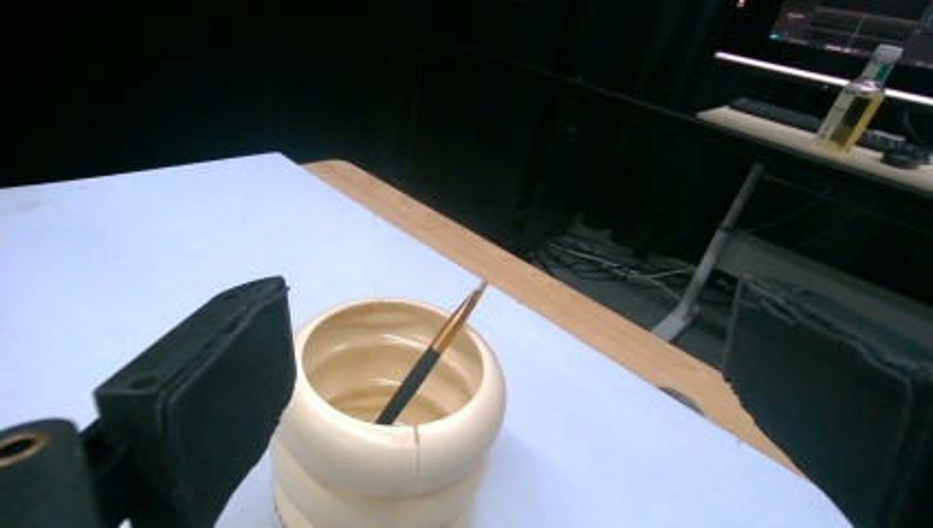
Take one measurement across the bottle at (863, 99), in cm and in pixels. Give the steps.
Real size ≈ 7.3 cm
Endpoints: (845, 88), (877, 107)
Apparent size = √((877 − 845)² + (107 − 88)²) = 37 px
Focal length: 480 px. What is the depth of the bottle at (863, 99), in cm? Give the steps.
Distance from the camera = focal length × real size / apparent size = 480 × 7.3 / 37 = 94.7 cm
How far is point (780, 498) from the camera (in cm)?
30.9
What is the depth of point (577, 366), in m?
0.379
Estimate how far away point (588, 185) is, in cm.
215.0
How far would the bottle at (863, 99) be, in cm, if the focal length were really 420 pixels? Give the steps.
Distance from the camera = focal length × real size / apparent size = 420 × 7.3 / 37 = 82.9 cm
